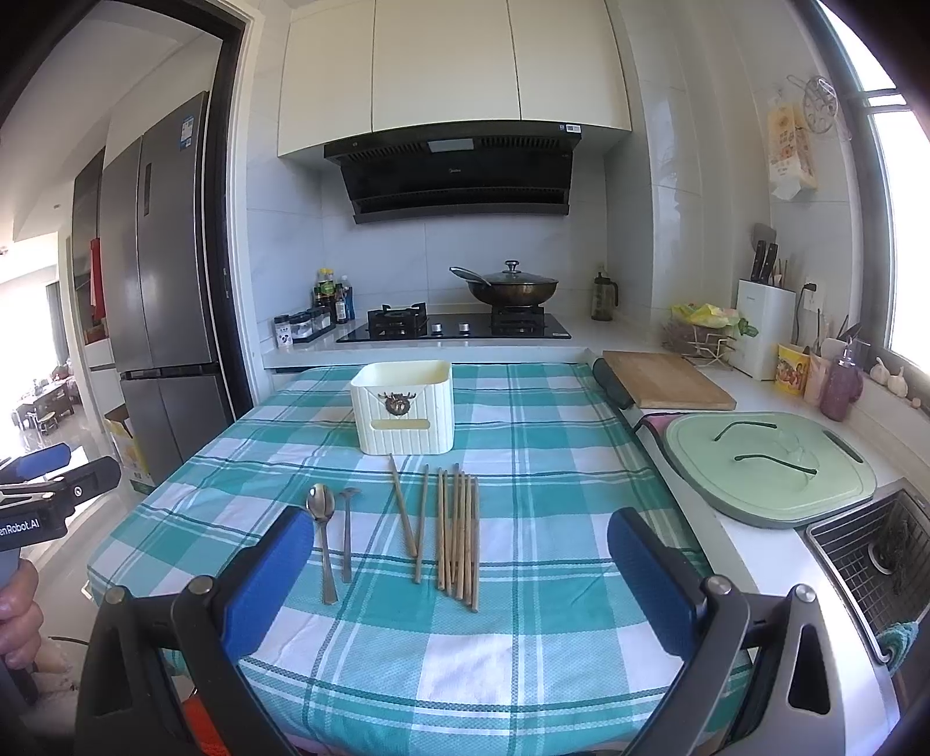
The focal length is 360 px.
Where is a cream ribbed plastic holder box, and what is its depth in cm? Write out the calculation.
Position in the image: (401, 402)
Edges: (354, 410), (453, 406)
Apparent size = √((453 − 354)² + (410 − 406)²) = 99 px
Physical size ≈ 15.8 cm
Distance = focal length × physical size / apparent size = 360 × 15.8 / 99 = 57.5 cm
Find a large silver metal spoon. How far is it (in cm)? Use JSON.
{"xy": [321, 505], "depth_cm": 43.9}
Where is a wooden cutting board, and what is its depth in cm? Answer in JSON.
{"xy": [660, 381], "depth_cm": 62.8}
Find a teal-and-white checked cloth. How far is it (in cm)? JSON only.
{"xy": [560, 665], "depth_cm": 23.7}
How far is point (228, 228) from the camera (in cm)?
82.6
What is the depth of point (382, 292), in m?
1.515
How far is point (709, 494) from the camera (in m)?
0.319
